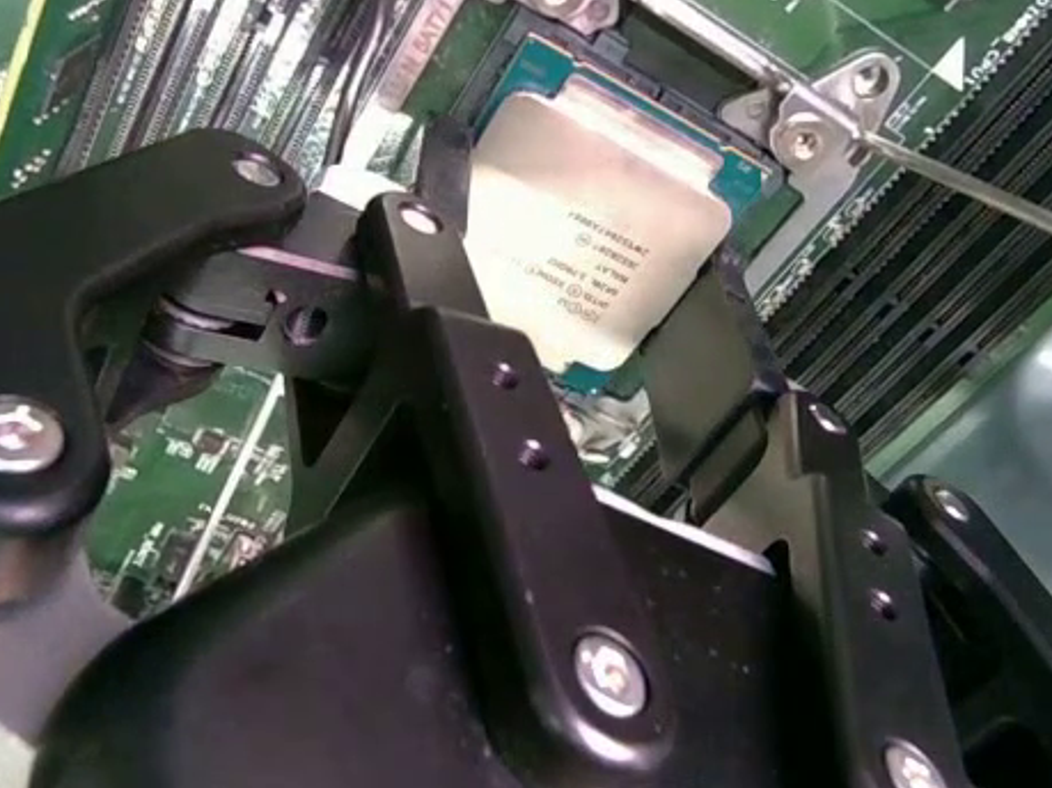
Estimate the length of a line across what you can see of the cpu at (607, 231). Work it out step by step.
Real size ≈ 4.3 cm
Edge pixels: (477, 140), (689, 288)
Size in pixels = √((689 − 477)² + (288 − 140)²) = 259 px
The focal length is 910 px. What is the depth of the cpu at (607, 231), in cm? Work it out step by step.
Depth = focal length × real size ÷ size in pixels = 910 × 4.3 ÷ 259 = 15.1 cm
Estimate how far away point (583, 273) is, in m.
0.149
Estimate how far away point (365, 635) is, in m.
0.062
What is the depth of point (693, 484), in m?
0.130
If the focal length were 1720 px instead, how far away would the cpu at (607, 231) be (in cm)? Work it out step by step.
Depth = focal length × real size ÷ size in pixels = 1720 × 4.3 ÷ 259 = 28.6 cm
